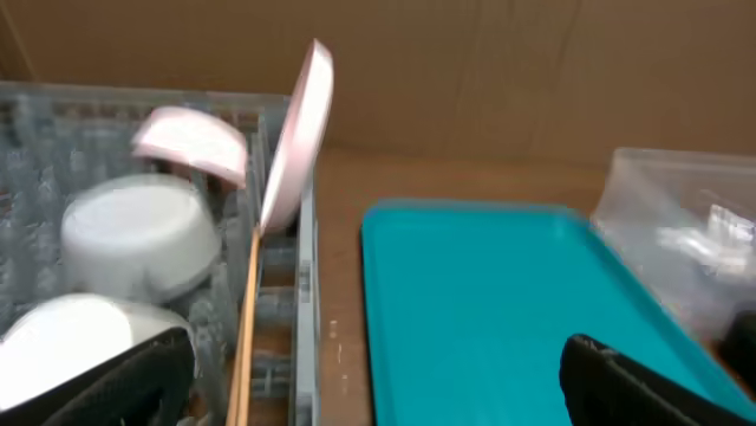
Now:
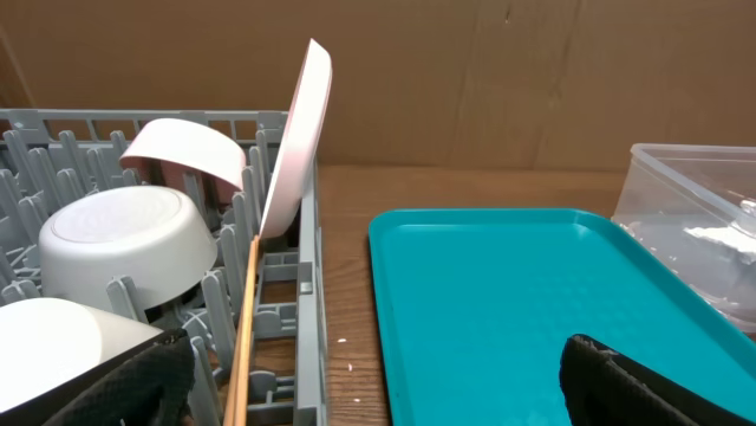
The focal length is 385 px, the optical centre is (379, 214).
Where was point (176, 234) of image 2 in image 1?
[186, 233]
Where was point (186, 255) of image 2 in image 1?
[194, 248]
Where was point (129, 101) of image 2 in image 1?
[132, 80]
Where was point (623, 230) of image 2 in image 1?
[600, 230]
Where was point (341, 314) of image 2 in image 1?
[333, 299]
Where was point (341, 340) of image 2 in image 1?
[332, 322]
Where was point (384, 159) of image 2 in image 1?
[380, 147]
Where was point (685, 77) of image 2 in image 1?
[676, 81]
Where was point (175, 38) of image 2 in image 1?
[178, 20]
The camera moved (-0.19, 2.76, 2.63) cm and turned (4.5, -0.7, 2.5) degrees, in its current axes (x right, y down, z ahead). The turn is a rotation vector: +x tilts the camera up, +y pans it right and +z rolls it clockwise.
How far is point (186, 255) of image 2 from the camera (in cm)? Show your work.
Same point in image 1: (194, 248)
Lens distortion: small
With the camera's turn undone = (194, 248) rotated by (-4.5, 0.7, -2.5) degrees = (200, 286)
Parallax in y = 286 - 255 = 31 px
Pixels from centre = 286 - 214 = 72 px
Depth = (focal length * move down - pixels from centre * move ahead) / parallax = (385 * 2.76 - 72 * 2.63) / 31 = (1062.6 - 189.36) / 31 = 873.24 / 31 = 28.2 cm
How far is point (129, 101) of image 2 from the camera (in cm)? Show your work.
Same point in image 1: (132, 80)
Lens distortion: small
With the camera's turn undone = (132, 80) rotated by (-4.5, 0.7, -2.5) degrees = (139, 124)
Parallax in y = 124 - 101 = 23 px
Pixels from centre = 124 - 214 = -90 px
Depth = (focal length * move down - pixels from centre * move ahead) / parallax = (385 * 2.76 - (-90) * 2.63) / 23 = (1062.6 - (-236.7)) / 23 = 1299.3 / 23 = 56.5 cm
